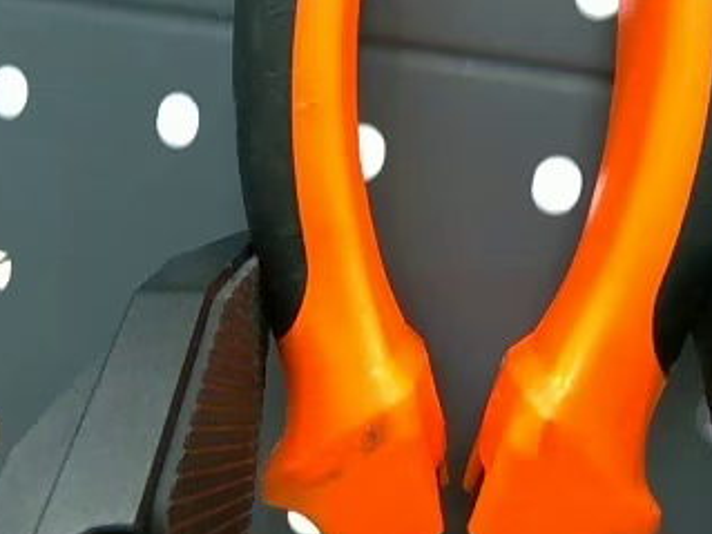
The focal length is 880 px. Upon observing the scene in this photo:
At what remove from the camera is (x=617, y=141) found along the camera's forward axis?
9.0 cm

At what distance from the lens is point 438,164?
0.352 feet

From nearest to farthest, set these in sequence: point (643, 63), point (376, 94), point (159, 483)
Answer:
point (159, 483) → point (643, 63) → point (376, 94)

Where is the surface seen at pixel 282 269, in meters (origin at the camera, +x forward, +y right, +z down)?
(0.089, -0.007, 0.000)

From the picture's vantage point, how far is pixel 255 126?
0.286 feet

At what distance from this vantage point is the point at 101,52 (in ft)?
0.372

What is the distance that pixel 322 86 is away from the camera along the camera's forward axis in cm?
8.6

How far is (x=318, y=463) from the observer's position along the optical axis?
3.60 inches

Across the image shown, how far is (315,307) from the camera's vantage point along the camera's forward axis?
90 mm

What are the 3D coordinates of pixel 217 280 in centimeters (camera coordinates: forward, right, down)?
(8.3, -1.3, 0.1)

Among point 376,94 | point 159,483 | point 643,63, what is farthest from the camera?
point 376,94

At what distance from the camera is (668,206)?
84 millimetres

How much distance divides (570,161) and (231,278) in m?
0.044

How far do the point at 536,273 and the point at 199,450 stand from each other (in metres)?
0.052

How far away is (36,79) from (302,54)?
0.048 meters

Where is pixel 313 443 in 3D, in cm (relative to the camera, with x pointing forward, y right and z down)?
(9.1, -0.4, 1.8)

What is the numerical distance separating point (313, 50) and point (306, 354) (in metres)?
0.030

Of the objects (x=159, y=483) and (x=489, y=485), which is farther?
(x=489, y=485)

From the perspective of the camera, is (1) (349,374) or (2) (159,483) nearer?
(2) (159,483)

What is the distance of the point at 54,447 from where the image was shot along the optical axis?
0.221 feet

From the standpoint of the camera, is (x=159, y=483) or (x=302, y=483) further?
(x=302, y=483)

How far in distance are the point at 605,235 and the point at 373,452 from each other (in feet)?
0.104
